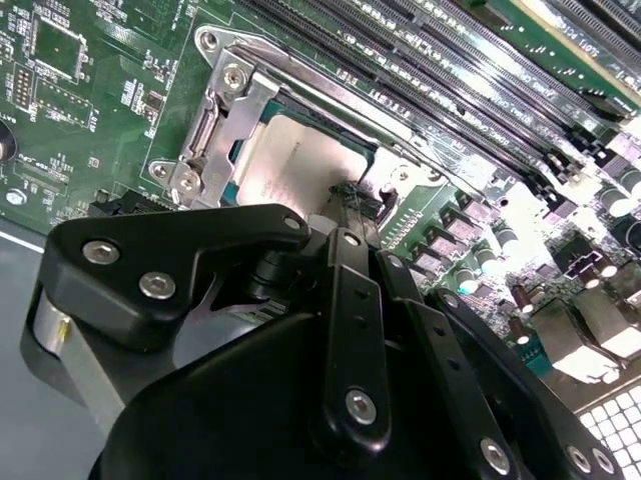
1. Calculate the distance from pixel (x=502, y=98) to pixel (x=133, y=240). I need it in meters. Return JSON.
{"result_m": 0.124}
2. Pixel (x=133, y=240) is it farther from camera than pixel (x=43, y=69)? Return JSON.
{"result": false}
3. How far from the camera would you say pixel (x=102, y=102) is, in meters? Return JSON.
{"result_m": 0.146}
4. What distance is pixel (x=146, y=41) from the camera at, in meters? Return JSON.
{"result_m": 0.133}
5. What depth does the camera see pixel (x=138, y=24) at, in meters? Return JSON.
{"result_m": 0.130}
